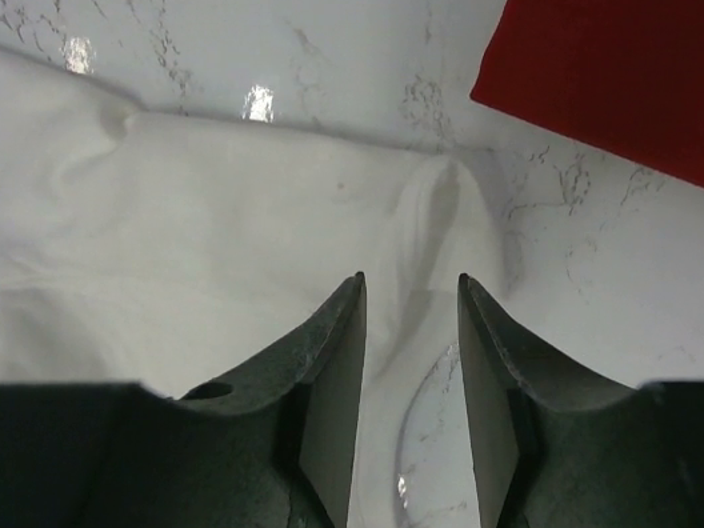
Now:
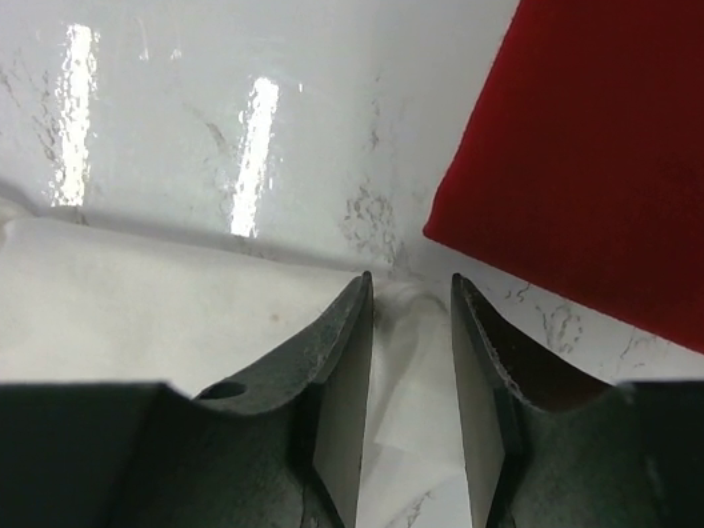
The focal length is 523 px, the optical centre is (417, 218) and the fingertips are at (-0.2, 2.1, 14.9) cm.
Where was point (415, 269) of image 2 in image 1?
[459, 140]
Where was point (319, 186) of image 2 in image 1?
[382, 76]
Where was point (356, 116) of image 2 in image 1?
[413, 20]
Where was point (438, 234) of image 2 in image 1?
[481, 96]
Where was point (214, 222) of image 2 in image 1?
[295, 109]
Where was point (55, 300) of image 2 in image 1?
[159, 183]
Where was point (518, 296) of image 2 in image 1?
[539, 158]
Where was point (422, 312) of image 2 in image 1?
[463, 177]
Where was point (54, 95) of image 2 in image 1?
[169, 12]
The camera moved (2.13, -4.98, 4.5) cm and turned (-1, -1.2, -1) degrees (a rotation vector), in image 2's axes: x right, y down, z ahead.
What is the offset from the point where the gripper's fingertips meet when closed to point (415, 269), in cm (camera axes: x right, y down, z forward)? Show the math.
Match in image 1: (459, 140)
Lens distortion: small
Corrected for the turn = (459, 140) rotated by (1, 1.2, 1) degrees = (472, 131)
Disparity in y = 131 − 269 = -138 px
Pixels from centre = 131 − 218 = -87 px
Depth = (focal length × move down − pixels from centre × move ahead) ÷ disparity = (523 × (-4.98) − (-87) × 4.5) ÷ (-138) = (-2604.54 − (-391.5)) ÷ (-138) = -2213.04 ÷ (-138) = 16.0 cm
Right of the camera = (x − centre x) × depth ÷ focal length = (415 − 417) × 16.0 ÷ 523 = -0.1 cm
Down from the camera = (y − centre y) × depth ÷ focal length = (269 − 218) × 16.0 ÷ 523 = 1.6 cm
From the fingertips = (right, down, depth) − fingertips = (-0.1, 1.6, 16.0) − (-0.2, 2.1, 14.9) = (0.1, -0.5, 1.1) cm
Is that point where the fingertips would close? maybe
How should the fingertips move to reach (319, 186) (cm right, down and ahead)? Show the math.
Match in image 1: (382, 76)
Lens distortion: small
Corrected for the turn = (382, 76) rotated by (1, 1.2, 1) degrees = (395, 66)
Disparity in y = 66 − 186 = -120 px
Pixels from centre = 66 − 218 = -152 px
Depth = (focal length × move down − pixels from centre × move ahead) ÷ disparity = (523 × (-4.98) − (-152) × 4.5) ÷ (-120) = (-2604.54 − (-684)) ÷ (-120) = -1920.54 ÷ (-120) = 16.0 cm
Right of the camera = (x − centre x) × depth ÷ focal length = (319 − 417) × 16.0 ÷ 523 = -3.0 cm
Down from the camera = (y − centre y) × depth ÷ focal length = (186 − 218) × 16.0 ÷ 523 = -1.0 cm
From the fingertips = (right, down, depth) − fingertips = (-3.0, -1.0, 16.0) − (-0.2, 2.1, 14.9) = (-2.8, -3.1, 1.1) cm
Is that point where the fingertips would close? no
